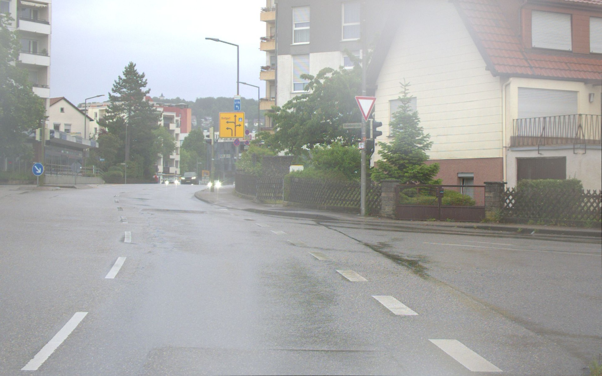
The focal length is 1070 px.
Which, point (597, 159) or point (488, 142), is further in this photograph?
point (488, 142)

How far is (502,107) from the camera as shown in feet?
108

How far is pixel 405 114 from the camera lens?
32471 millimetres

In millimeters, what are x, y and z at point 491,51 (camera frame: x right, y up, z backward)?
(5862, 4017, -32735)

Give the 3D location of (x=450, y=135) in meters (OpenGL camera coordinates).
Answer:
(4.97, 1.60, -35.33)

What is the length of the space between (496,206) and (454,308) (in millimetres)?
17545

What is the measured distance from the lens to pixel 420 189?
104ft

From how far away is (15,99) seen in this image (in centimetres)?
7553

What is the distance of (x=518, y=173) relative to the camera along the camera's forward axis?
32.6 m

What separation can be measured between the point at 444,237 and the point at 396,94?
51.2 ft

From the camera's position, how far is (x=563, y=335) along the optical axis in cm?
1015

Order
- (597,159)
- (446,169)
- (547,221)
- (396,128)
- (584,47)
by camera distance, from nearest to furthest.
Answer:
(547,221) → (597,159) → (446,169) → (584,47) → (396,128)

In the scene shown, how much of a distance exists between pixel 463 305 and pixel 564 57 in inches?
922

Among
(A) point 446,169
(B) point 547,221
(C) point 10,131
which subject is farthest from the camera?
(C) point 10,131

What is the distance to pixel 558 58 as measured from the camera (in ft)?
111

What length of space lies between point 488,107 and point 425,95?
3562mm

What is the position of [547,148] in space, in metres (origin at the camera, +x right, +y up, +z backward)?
(7.23, 1.04, -31.26)

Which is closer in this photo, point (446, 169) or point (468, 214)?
point (468, 214)

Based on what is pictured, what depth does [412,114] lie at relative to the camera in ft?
106

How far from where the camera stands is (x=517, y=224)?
2807 centimetres

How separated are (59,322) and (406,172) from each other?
887 inches

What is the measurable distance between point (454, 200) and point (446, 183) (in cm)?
59
